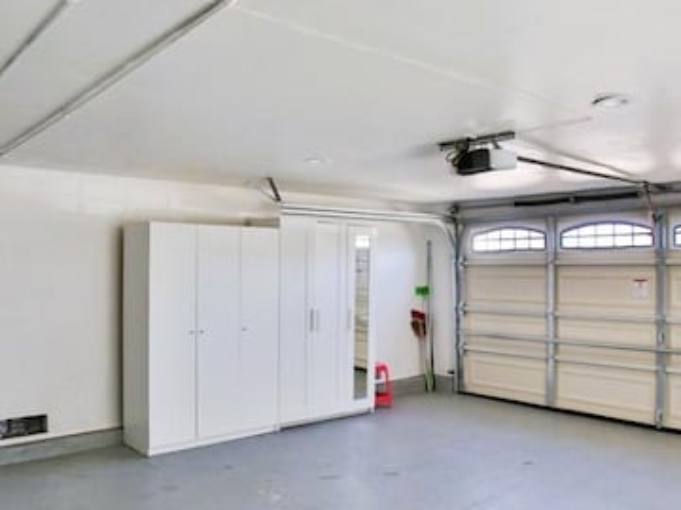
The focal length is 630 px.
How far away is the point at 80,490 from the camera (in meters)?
4.18

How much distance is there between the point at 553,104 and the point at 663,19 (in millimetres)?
1034

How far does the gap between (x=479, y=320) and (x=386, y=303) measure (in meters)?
1.15

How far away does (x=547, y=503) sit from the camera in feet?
12.8

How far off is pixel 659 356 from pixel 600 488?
2.17m

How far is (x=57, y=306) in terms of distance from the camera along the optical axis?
5060mm

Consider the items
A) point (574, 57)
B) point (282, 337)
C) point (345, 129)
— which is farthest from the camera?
point (282, 337)

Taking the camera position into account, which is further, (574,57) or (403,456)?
(403,456)

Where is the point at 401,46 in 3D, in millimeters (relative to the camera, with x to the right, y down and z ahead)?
(230, -765, 2394)

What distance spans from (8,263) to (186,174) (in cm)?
152

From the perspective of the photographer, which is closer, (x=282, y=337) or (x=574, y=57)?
(x=574, y=57)

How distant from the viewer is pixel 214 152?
4.44 meters

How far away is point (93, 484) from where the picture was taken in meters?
4.29

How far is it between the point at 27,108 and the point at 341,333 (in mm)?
3622

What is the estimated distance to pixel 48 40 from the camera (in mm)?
2380

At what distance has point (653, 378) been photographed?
5868 millimetres

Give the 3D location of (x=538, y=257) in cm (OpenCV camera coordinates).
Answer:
(217, 4, 686)

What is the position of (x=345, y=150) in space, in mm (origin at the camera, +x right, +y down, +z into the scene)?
(37, -704, 4367)

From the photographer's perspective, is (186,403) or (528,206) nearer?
(186,403)

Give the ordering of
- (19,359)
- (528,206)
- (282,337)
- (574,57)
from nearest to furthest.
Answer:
(574,57)
(19,359)
(282,337)
(528,206)

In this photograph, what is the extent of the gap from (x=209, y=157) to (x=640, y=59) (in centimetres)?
303

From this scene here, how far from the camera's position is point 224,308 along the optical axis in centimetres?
539

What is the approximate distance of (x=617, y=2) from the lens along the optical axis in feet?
6.50
